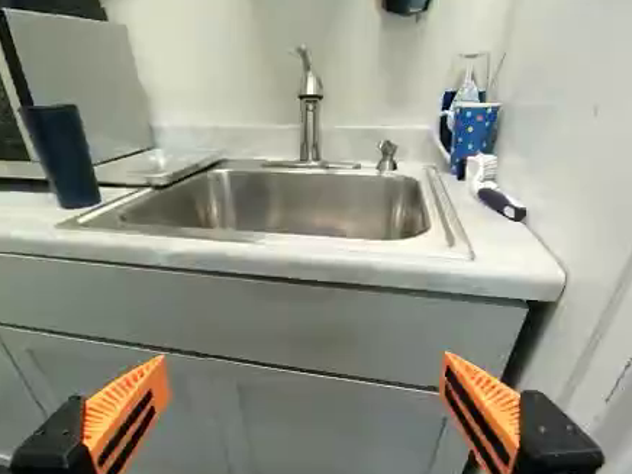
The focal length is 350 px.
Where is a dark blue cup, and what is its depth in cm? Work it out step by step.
Pixel: (60, 158)
Endpoints: (40, 162), (88, 147)
Span in the image = sqrt((88 - 40)**2 + (162 - 147)**2) = 50 px
Real span ~ 8.3 cm
Distance from the camera = focal length * real span / span in the image = 350 * 8.3 / 50 = 58.1 cm
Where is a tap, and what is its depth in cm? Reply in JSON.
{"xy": [309, 112], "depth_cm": 80.6}
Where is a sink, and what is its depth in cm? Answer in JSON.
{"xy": [276, 203], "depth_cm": 91.9}
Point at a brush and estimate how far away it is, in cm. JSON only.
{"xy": [499, 194], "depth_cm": 58.1}
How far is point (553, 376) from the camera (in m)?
0.408
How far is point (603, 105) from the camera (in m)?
0.361
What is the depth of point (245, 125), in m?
0.980
